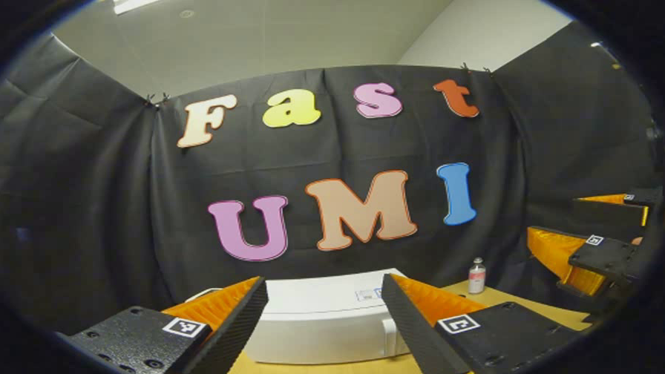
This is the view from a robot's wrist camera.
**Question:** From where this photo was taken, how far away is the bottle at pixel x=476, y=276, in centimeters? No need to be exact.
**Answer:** 59 centimeters

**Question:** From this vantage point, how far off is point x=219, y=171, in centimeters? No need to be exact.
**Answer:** 73 centimeters

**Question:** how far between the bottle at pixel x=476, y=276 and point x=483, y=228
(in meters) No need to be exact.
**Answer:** 0.21 meters

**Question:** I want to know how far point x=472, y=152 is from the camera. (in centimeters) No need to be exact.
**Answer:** 78 centimeters

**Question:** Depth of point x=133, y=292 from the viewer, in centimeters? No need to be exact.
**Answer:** 55 centimeters

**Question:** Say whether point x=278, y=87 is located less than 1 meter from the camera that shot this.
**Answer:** Yes

